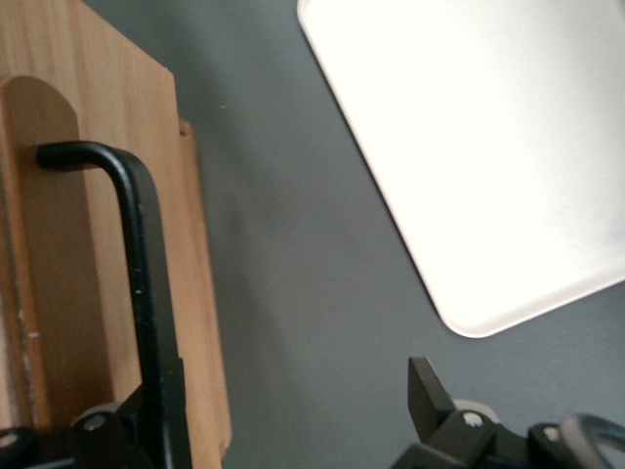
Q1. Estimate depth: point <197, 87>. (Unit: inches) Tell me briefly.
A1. Measured from the camera, point <197, 87> is 15.5 in away.

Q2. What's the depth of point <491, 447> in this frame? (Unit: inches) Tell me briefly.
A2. Point <491, 447> lies at roughly 3.4 in from the camera.

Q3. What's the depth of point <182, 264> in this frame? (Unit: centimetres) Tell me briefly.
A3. Seen from the camera, point <182, 264> lies at a depth of 23.1 cm.

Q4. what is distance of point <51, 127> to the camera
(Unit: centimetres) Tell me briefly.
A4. In this image, the depth of point <51, 127> is roughly 12.8 cm.

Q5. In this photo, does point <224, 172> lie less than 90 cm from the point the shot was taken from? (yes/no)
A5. Yes

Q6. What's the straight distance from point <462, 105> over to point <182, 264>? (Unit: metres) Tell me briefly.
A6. In the real scene, point <462, 105> and point <182, 264> are separated by 0.297 m, point to point.

